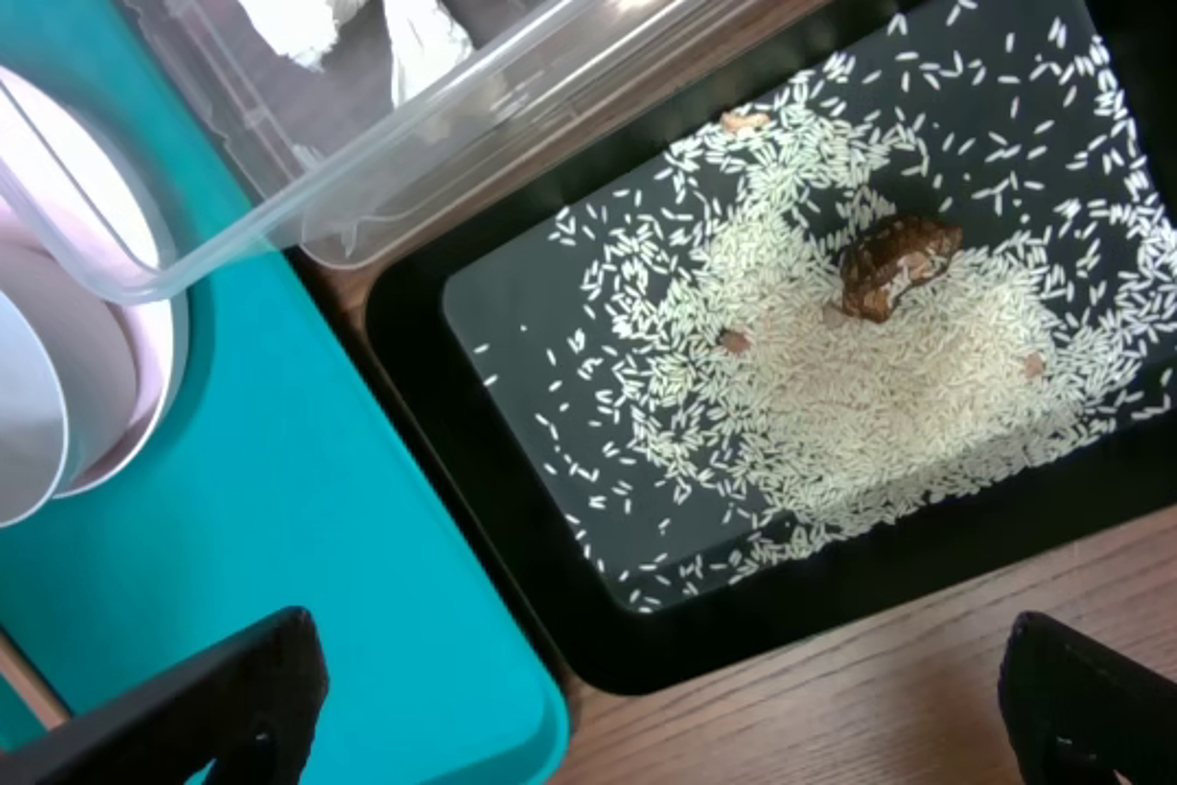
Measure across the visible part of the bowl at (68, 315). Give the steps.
Physical span ≈ 8.2 cm
Edge pixels: (23, 247), (109, 446)
Span in the image = sqrt((109 - 23)^2 + (446 - 247)^2) = 217 px
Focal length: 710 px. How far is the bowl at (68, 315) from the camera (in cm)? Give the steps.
Depth = focal length * physical span / span in the image = 710 * 8.2 / 217 = 26.8 cm
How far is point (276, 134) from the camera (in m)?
0.27
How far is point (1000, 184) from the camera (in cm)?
24.1
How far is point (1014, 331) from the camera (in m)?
0.25
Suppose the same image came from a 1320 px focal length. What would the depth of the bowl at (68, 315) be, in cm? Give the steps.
Depth = focal length * physical span / span in the image = 1320 * 8.2 / 217 = 49.9 cm
